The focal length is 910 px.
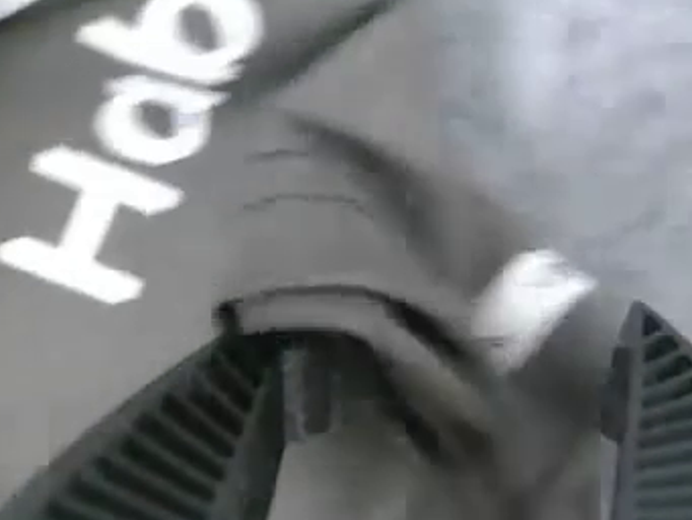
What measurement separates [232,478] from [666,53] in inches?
4.16

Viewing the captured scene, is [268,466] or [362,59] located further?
[362,59]

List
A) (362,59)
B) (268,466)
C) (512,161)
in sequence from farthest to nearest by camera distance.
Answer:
(512,161)
(362,59)
(268,466)

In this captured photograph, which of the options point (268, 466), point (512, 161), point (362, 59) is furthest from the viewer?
point (512, 161)

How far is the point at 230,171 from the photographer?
0.434 feet

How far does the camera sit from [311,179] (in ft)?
0.438

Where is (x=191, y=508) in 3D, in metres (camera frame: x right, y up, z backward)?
(-0.015, -0.025, -0.095)

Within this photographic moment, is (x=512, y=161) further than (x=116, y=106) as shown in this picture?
Yes

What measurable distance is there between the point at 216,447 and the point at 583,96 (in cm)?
9.0

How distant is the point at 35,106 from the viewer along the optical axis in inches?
5.09

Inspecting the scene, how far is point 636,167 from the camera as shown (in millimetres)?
160

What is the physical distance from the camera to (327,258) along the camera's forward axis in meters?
0.131

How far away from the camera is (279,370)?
0.119m

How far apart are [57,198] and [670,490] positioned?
0.088m

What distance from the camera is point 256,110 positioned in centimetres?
13.2

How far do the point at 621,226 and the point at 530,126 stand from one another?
0.025m

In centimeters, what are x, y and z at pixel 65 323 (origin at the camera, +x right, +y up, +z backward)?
(-4.0, -0.9, -13.4)

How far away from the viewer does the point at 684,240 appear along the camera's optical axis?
16.5 centimetres

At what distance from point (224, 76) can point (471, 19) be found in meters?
0.045

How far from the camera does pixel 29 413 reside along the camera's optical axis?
0.444 feet

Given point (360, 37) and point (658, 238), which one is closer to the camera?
point (360, 37)

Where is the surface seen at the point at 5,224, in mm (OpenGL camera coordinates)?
(-48, 5, -132)
